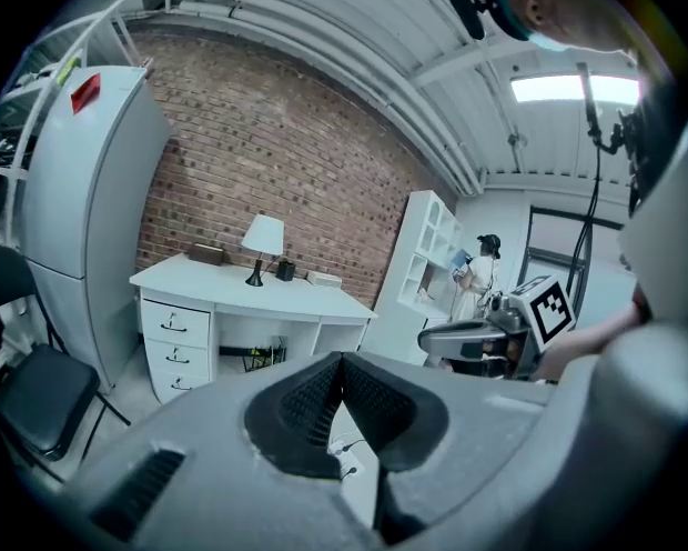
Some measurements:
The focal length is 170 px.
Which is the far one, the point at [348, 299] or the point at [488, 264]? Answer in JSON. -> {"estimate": "point at [488, 264]"}
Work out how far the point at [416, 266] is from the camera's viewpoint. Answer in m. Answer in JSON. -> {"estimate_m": 1.72}
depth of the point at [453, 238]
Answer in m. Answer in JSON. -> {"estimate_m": 2.00}
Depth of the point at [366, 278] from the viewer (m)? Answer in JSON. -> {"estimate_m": 1.71}
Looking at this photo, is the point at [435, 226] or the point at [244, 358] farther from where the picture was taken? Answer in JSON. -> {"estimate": "point at [435, 226]"}
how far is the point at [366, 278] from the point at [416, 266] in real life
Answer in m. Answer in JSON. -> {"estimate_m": 0.56}
